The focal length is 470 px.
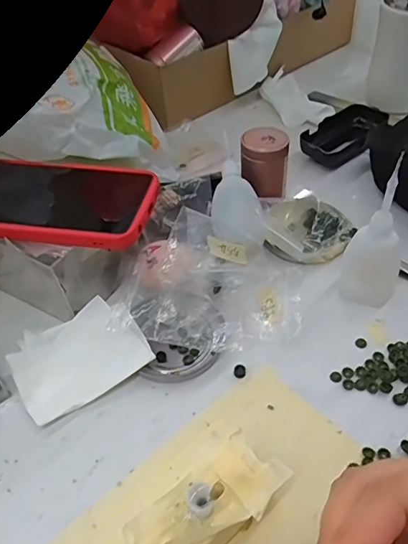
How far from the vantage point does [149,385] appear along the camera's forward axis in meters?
0.334

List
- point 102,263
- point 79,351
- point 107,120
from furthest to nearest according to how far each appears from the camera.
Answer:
point 107,120
point 102,263
point 79,351

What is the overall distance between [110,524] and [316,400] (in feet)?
0.497

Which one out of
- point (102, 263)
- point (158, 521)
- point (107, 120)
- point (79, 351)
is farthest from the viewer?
point (107, 120)

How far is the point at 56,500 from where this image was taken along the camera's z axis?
0.934ft

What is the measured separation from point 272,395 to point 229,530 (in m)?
0.104

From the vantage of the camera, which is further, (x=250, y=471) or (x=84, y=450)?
(x=84, y=450)

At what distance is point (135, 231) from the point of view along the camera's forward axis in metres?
0.332

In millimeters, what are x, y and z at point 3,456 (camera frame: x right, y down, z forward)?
(-129, 119, 308)

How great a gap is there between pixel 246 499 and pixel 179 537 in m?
0.039

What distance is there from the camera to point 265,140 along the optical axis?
0.431 meters

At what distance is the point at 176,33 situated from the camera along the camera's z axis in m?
0.553

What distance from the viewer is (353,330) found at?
35.3 cm

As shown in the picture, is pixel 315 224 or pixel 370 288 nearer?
pixel 370 288

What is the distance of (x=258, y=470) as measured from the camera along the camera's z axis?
10.03 inches

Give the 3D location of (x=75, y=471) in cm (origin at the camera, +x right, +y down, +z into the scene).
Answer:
(-8.0, 12.5, 29.6)

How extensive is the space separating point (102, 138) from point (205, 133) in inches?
6.58

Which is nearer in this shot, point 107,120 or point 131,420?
point 131,420

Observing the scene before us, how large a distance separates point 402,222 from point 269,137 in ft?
0.491

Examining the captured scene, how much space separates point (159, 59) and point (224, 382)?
1.243 feet

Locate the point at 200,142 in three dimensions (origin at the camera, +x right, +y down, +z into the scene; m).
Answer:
(-0.003, -0.148, 0.545)

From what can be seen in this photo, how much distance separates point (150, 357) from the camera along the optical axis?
33.7 centimetres

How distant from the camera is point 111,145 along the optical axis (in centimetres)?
42.9
